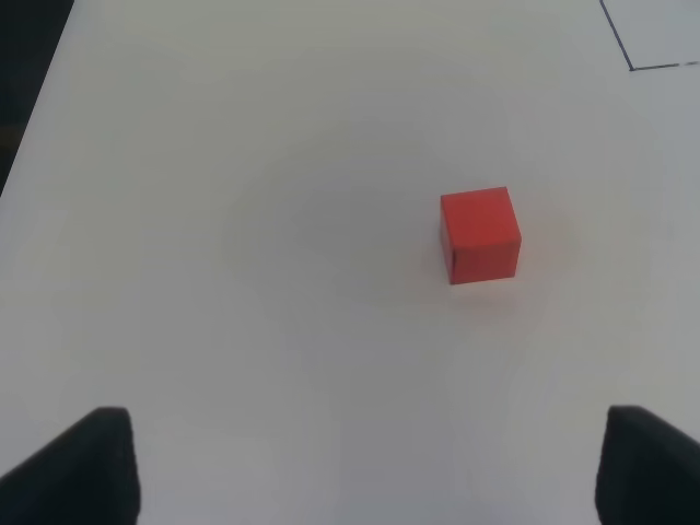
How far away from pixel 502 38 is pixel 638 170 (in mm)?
163

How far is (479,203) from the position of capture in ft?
1.293

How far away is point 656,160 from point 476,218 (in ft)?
0.497

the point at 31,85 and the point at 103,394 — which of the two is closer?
the point at 103,394

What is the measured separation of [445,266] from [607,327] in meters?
0.100

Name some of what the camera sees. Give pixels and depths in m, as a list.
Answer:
- table [164, 164]: 0.490 m

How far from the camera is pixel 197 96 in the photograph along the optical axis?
531mm

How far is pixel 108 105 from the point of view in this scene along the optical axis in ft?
1.752

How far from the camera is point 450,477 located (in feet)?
1.124

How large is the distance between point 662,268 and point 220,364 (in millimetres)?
269

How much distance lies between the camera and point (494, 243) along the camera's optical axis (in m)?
0.378

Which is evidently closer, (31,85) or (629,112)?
(629,112)

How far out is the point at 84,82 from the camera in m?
0.554

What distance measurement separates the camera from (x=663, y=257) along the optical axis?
40.6 cm

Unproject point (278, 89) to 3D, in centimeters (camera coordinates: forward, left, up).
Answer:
(52.7, 5.6, 13.4)

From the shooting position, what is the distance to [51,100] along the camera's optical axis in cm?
54.5

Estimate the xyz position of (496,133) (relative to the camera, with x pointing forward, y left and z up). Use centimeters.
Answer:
(47.7, -10.5, 9.0)

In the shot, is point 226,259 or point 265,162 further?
point 265,162
